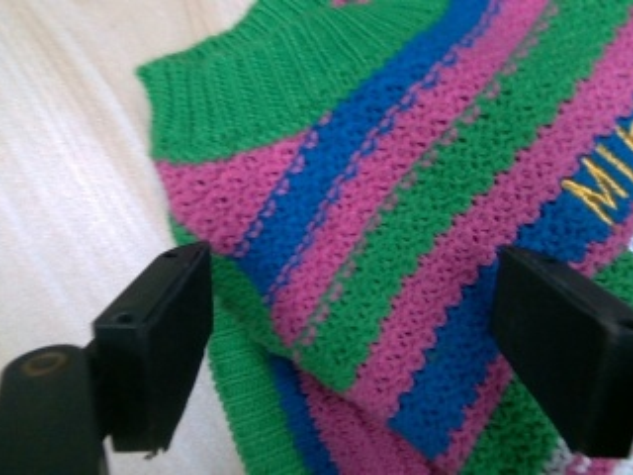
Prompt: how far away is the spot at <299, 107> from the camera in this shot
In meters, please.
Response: The camera is 0.10 meters from the spot at <299, 107>.

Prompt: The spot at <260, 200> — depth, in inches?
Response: It's roughly 4 inches from the lens.

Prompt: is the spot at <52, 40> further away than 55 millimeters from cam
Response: Yes.

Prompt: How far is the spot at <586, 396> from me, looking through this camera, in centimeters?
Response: Roughly 7 centimeters.

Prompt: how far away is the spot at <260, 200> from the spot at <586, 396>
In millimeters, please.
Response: It comes to 71 millimeters.

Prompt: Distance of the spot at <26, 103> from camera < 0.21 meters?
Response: Yes.

